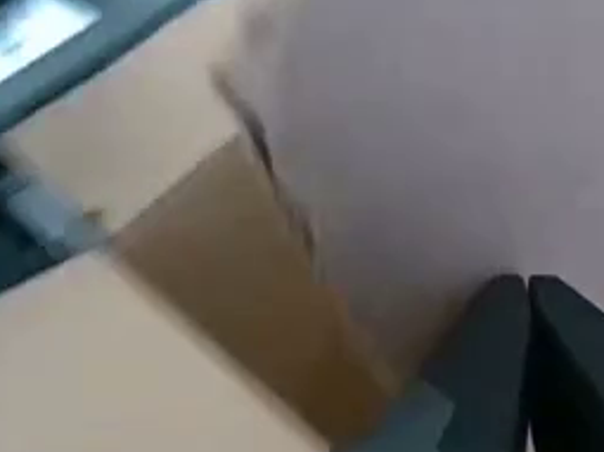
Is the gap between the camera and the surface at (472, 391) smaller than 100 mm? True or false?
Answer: true
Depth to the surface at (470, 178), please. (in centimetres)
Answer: 10.3 cm
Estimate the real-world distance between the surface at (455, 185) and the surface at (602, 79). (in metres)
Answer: 0.030 m
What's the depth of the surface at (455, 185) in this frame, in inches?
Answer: 4.0 in
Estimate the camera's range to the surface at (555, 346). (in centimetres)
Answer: 8.1 cm
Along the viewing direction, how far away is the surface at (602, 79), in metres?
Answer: 0.108 m
